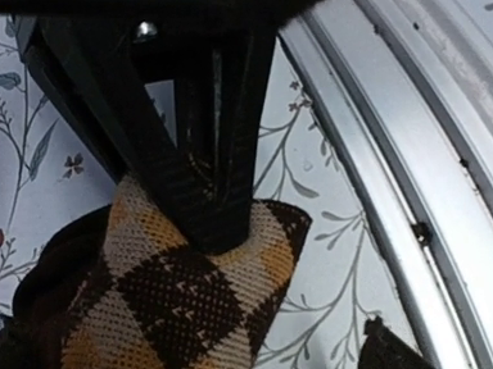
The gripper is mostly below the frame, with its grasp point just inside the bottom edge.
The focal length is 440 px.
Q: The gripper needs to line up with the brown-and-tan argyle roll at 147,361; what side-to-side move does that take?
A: 11 mm to the left
